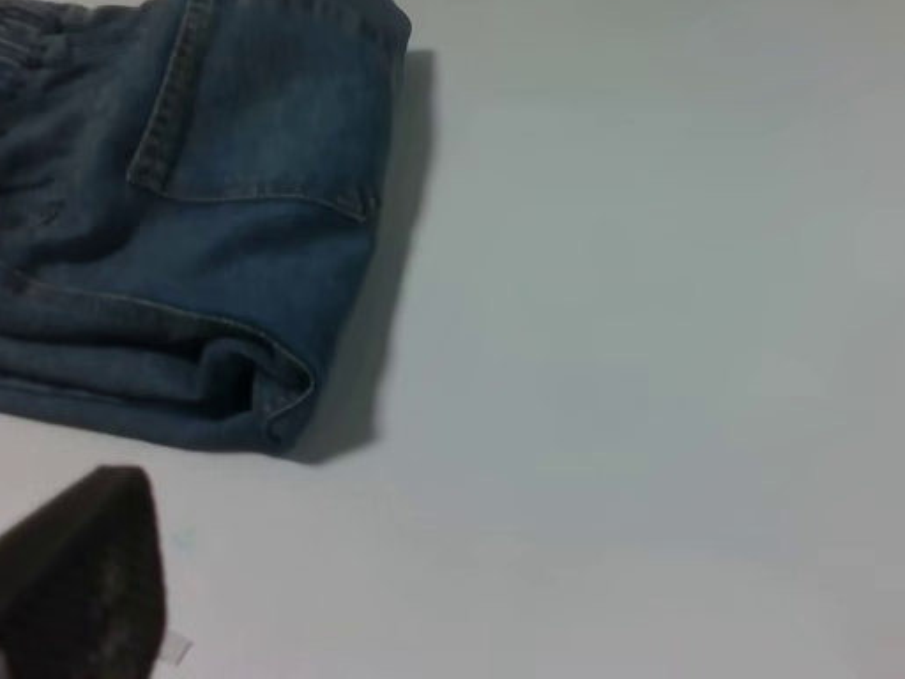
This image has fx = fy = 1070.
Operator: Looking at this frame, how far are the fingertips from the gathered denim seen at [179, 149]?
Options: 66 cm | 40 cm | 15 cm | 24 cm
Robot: 40 cm
